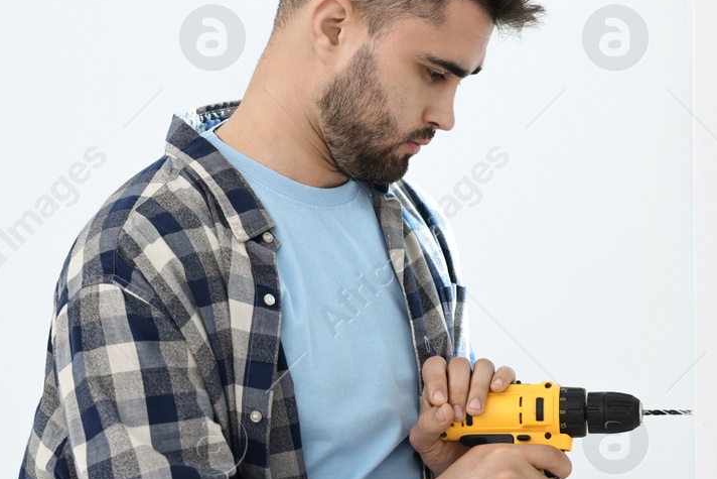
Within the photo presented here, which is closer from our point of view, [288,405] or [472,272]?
[288,405]

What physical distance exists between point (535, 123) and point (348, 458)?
9.02 ft

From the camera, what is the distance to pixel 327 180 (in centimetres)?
115

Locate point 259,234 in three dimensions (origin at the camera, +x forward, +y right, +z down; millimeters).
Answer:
(1048, -85, -4)

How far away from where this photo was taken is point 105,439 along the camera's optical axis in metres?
0.92

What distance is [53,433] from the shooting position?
1.03m

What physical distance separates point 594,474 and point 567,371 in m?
0.32

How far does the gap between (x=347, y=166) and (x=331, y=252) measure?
81 mm

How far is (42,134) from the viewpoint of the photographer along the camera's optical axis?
3851mm

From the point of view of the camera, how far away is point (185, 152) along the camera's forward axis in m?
1.08

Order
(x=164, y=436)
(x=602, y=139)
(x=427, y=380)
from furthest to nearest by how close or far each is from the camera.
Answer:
(x=602, y=139) > (x=427, y=380) > (x=164, y=436)

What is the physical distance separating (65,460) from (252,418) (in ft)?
0.53

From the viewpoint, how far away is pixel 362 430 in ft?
3.49

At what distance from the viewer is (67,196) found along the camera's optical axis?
385 centimetres

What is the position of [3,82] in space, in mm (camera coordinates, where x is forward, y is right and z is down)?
(3847, -1106, -490)

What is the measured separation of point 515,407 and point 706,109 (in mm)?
315

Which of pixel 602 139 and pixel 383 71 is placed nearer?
pixel 383 71

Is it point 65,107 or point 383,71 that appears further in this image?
point 65,107

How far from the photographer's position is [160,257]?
980 millimetres

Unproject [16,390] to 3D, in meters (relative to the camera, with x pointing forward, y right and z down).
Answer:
(3.91, -1.08, 0.48)

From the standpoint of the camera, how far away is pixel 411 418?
1103 millimetres

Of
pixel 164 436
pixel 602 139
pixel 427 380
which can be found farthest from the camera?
pixel 602 139

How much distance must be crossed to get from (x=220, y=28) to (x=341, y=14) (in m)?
2.74
